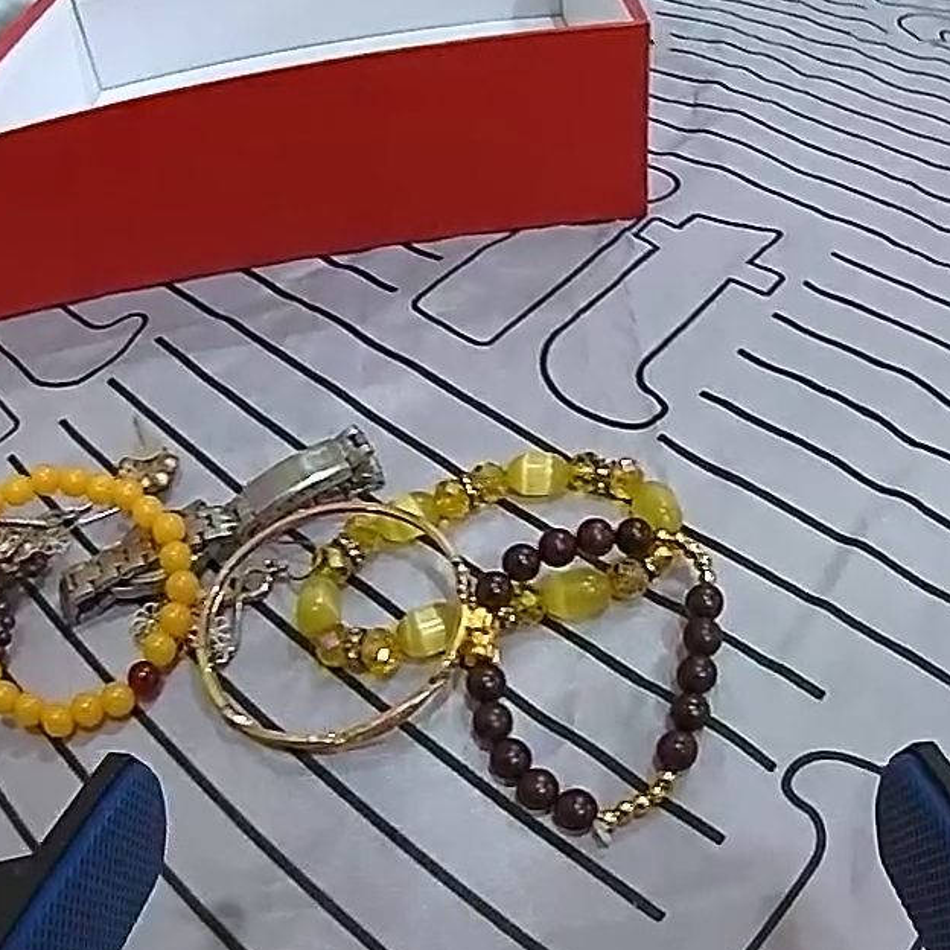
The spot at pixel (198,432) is 0.0 cm above the bed.
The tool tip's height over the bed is 4.5 cm.
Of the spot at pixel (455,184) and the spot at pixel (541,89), the spot at pixel (541,89) is higher.
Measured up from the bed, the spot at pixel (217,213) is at 2.3 cm.
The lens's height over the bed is 16.9 cm.
